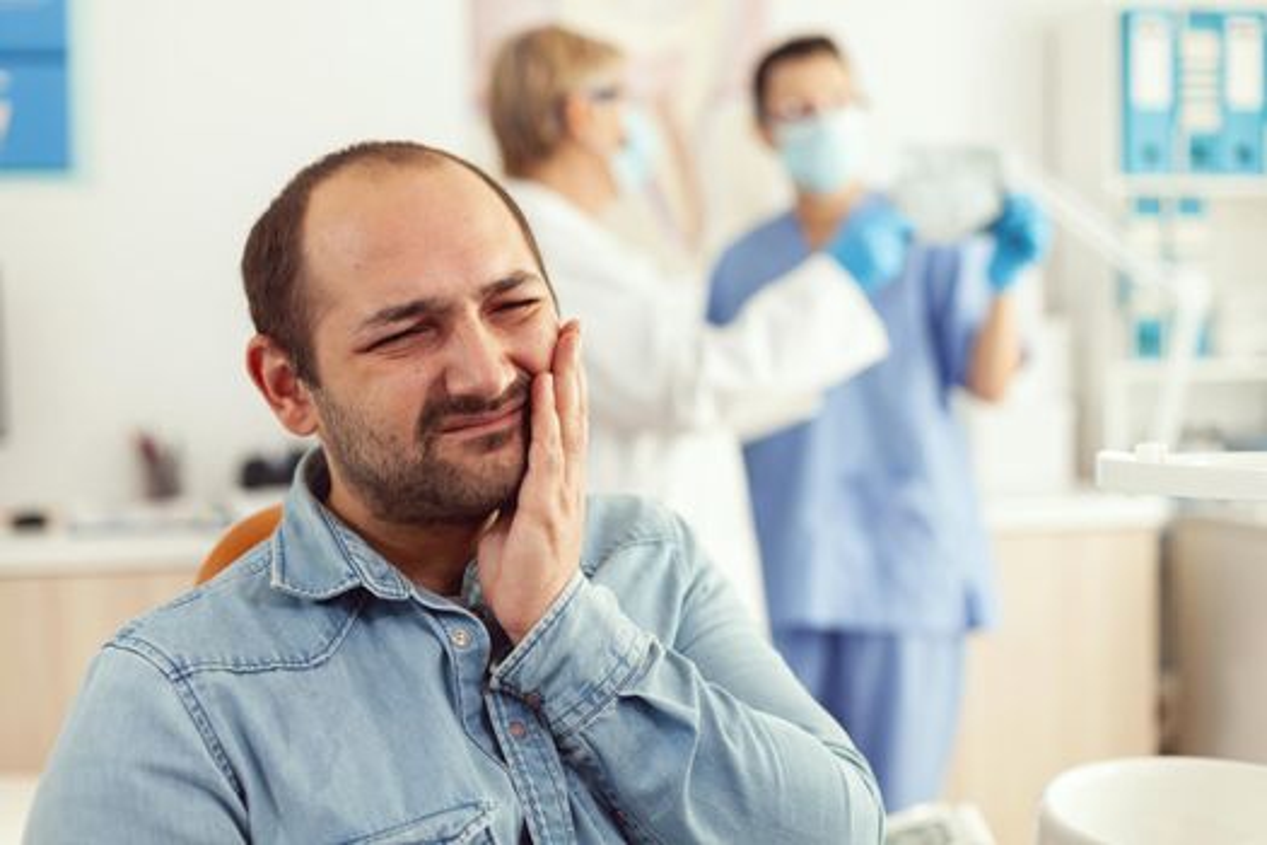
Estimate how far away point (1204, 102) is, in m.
3.031
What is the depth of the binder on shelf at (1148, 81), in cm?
301.4
